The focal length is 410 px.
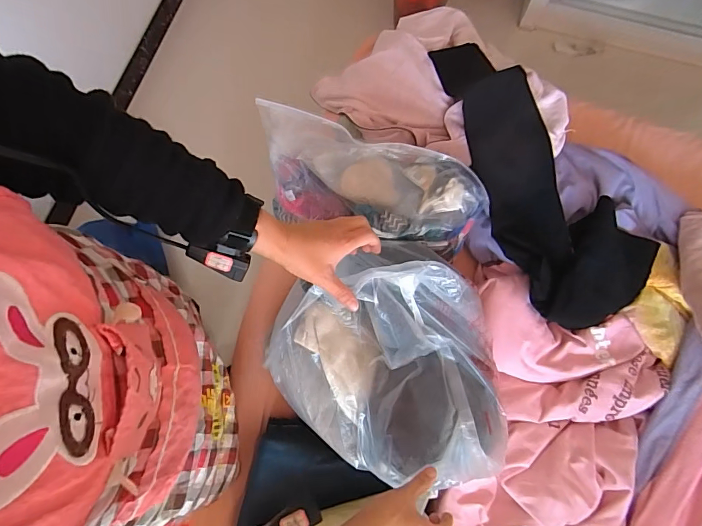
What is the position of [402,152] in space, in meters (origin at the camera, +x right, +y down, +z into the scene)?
(0.095, -0.205, 0.753)

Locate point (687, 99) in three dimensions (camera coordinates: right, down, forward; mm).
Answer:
(1384, -674, 1669)

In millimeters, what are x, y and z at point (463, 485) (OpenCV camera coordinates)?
(189, 374, 683)

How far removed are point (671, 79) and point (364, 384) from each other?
1.873 metres

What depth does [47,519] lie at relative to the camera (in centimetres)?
22.4

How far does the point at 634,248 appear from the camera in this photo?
77.8cm

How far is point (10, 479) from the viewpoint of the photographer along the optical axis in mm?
208

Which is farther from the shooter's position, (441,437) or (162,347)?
(441,437)

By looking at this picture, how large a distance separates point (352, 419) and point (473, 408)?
0.188 m

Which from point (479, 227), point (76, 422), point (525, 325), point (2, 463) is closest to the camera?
point (2, 463)

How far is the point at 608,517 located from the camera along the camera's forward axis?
0.656 m

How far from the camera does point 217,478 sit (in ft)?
2.161

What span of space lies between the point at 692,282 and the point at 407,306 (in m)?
0.574

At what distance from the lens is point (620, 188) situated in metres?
0.837

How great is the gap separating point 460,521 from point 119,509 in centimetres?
52.7

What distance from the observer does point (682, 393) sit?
0.704 meters

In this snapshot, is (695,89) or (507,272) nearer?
(507,272)

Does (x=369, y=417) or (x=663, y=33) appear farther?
(x=663, y=33)

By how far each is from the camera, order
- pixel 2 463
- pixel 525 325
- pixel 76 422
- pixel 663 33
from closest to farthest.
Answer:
1. pixel 2 463
2. pixel 76 422
3. pixel 525 325
4. pixel 663 33

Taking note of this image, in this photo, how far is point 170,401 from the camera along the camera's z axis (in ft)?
1.441

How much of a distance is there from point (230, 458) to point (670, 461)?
0.743 m

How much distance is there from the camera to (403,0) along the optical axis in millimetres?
1450

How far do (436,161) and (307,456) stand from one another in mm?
574
